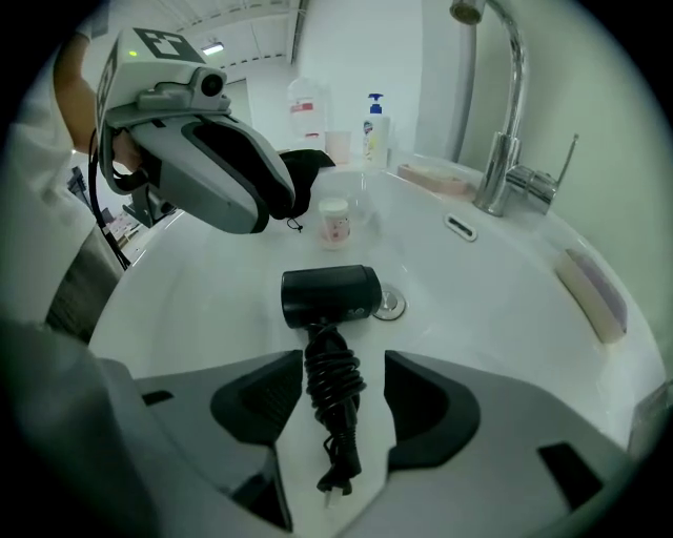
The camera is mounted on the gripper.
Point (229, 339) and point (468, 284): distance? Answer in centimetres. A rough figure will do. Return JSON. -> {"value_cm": 33}
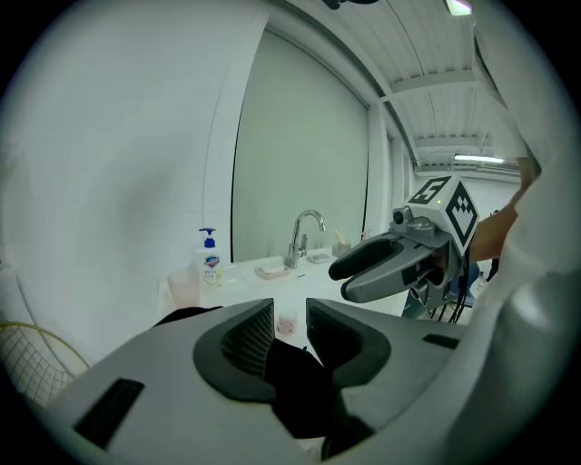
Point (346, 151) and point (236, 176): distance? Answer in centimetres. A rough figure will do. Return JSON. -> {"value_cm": 108}
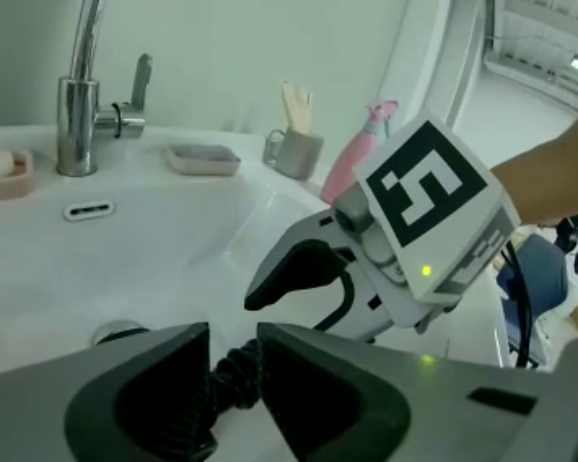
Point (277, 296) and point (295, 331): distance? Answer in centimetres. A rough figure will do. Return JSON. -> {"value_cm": 13}
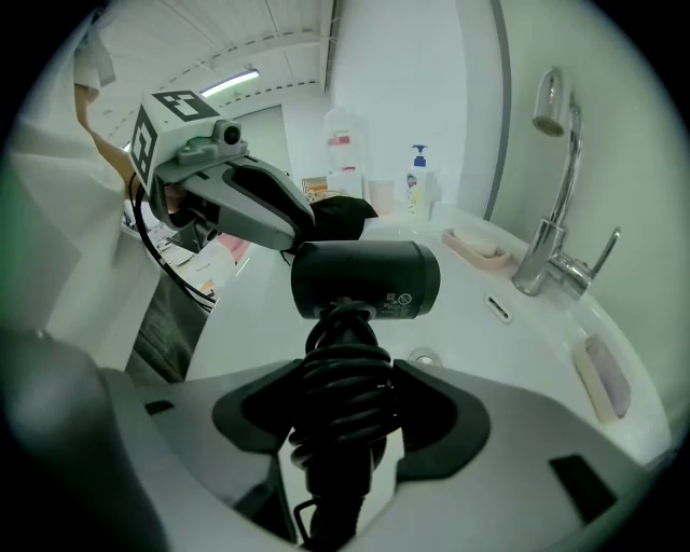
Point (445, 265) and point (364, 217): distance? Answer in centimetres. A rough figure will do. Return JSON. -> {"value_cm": 26}
